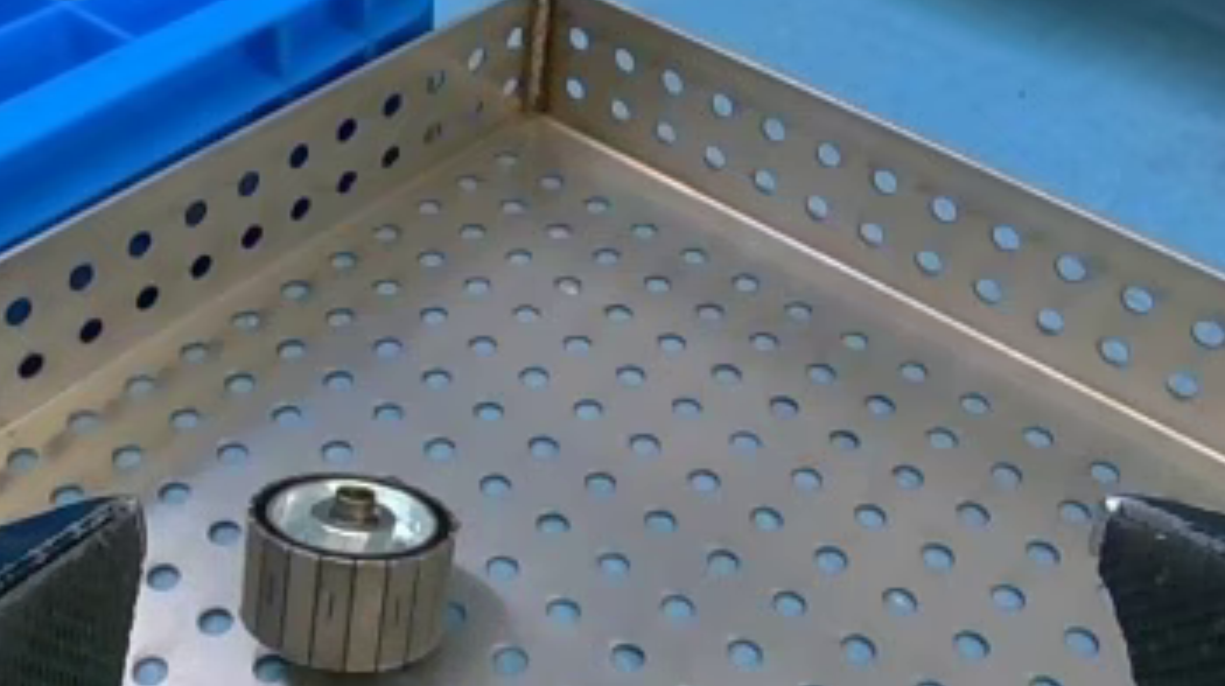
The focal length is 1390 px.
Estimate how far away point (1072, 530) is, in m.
0.262
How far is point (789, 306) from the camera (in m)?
0.310
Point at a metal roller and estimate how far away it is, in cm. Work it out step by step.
Location: (348, 558)
Endpoints: (247, 563), (446, 585)
Apparent size = √((446 - 247)² + (585 - 563)²) = 200 px
Physical size ≈ 3.3 cm
Depth = focal length × physical size / apparent size = 1390 × 3.3 / 200 = 22.9 cm
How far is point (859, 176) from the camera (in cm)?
30.7
